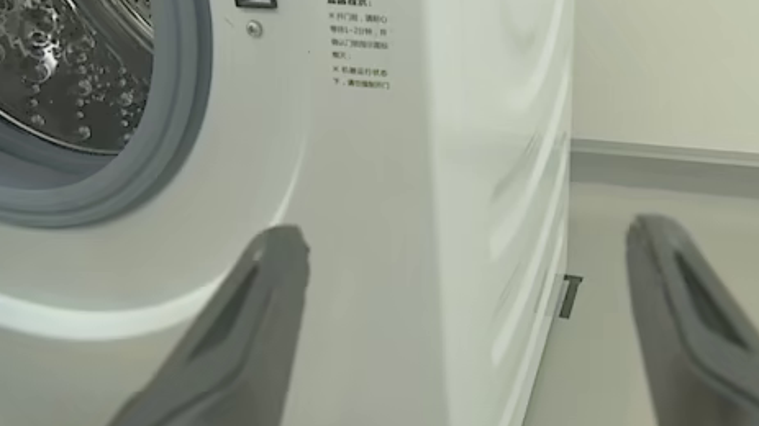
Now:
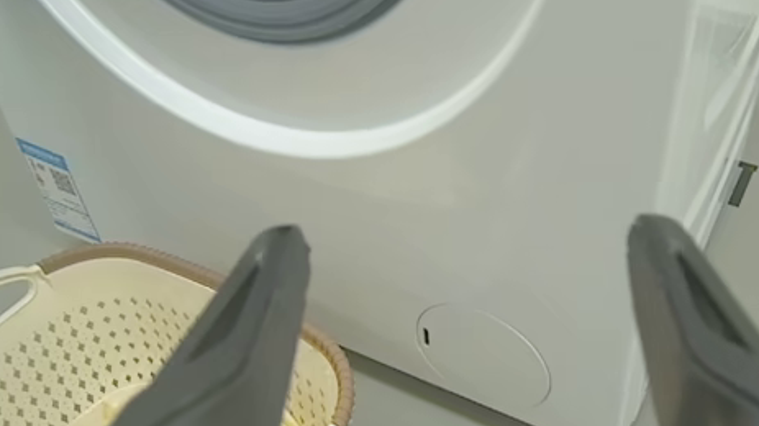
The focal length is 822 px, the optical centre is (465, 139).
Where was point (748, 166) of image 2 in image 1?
[573, 278]
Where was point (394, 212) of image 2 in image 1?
hidden
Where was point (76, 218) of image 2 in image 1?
out of view
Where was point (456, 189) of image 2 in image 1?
hidden
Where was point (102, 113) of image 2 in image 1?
out of view
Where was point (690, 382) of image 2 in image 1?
on the gripper
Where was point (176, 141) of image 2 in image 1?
out of view
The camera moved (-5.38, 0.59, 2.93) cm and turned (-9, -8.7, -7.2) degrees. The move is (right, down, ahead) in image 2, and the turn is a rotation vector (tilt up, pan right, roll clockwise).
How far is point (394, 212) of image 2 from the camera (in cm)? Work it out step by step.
Same point in image 1: hidden, so can't triangulate
Estimated depth: about 53.7 cm
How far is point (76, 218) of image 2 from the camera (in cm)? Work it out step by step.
Same point in image 1: out of view, so can't triangulate
Estimated depth: about 76.0 cm
